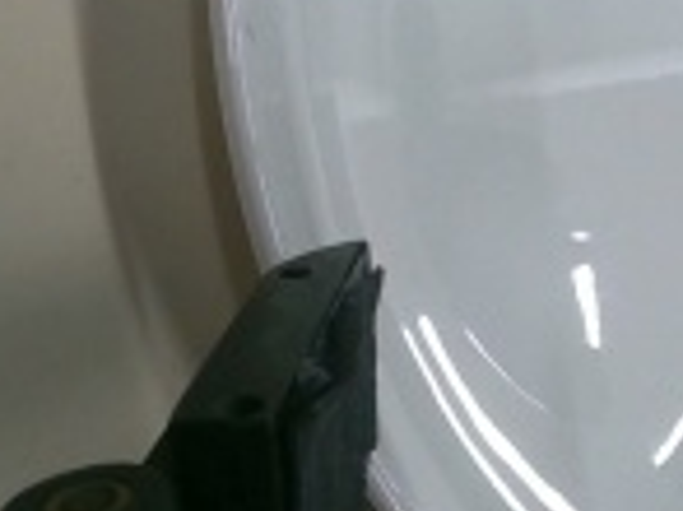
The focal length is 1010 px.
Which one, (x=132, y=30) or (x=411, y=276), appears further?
(x=411, y=276)

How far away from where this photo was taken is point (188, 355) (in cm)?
13.0

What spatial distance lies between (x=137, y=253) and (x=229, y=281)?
14mm

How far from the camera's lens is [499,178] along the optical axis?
0.17 metres

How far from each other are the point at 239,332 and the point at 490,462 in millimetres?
91

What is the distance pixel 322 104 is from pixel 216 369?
7.0 cm

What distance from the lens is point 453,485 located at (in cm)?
15.6

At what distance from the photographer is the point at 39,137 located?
118 mm

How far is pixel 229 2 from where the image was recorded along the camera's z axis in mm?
115

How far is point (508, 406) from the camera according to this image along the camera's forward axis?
167 mm

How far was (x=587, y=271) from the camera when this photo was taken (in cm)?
18.3

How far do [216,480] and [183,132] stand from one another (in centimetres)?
6.8

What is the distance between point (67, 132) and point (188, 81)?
0.059 feet

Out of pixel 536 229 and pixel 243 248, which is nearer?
pixel 243 248

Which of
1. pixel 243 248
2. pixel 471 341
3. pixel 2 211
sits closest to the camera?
pixel 2 211

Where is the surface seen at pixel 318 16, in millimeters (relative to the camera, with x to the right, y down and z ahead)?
(-3, -33, 141)

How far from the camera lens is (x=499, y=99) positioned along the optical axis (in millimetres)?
169

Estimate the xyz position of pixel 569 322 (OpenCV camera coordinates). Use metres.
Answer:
(0.041, 0.012, 0.179)

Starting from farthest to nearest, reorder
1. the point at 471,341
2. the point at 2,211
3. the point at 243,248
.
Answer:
the point at 471,341 → the point at 243,248 → the point at 2,211

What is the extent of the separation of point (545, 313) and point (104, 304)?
0.268 feet

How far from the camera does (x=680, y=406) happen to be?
0.661 ft

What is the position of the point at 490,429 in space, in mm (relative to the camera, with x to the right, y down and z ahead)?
(25, 29, 164)
